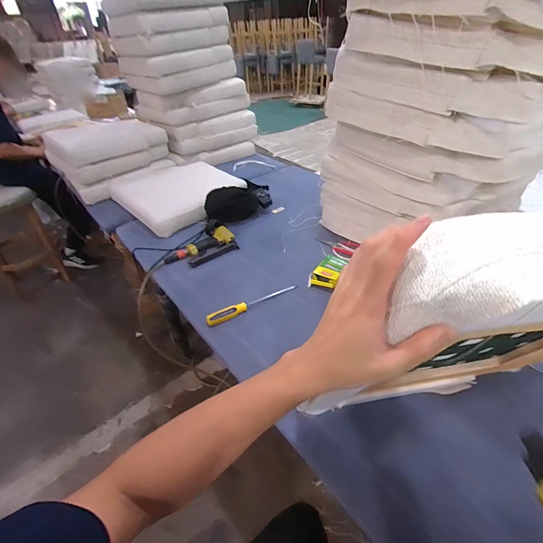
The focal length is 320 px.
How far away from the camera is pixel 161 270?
1.094m

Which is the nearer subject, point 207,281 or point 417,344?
point 417,344

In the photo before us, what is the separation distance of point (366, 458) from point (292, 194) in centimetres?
116.1

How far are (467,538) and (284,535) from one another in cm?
36.0

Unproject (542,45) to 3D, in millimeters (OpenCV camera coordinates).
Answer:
(531, -442, 630)

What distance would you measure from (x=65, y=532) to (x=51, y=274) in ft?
8.166

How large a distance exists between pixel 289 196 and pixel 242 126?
0.694 meters

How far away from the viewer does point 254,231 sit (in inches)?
48.06

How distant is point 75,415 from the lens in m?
1.599

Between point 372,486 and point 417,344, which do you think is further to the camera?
point 372,486

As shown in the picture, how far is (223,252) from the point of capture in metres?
1.148

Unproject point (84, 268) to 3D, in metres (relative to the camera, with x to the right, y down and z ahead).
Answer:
(-1.412, -0.024, 2.431)

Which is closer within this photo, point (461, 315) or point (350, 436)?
point (461, 315)

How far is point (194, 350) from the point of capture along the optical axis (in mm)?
1682

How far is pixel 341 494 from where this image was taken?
1.864 feet

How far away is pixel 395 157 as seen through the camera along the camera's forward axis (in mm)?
878

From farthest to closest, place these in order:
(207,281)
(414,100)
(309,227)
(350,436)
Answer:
1. (309,227)
2. (207,281)
3. (414,100)
4. (350,436)

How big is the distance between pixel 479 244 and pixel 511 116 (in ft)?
2.101

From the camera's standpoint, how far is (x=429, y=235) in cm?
27.0

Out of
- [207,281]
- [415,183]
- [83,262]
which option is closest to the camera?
[415,183]

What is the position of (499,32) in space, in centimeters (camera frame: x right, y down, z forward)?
(46.2, -48.4, 65.1)

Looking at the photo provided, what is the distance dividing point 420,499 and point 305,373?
0.417 metres

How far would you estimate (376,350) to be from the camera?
0.275 metres
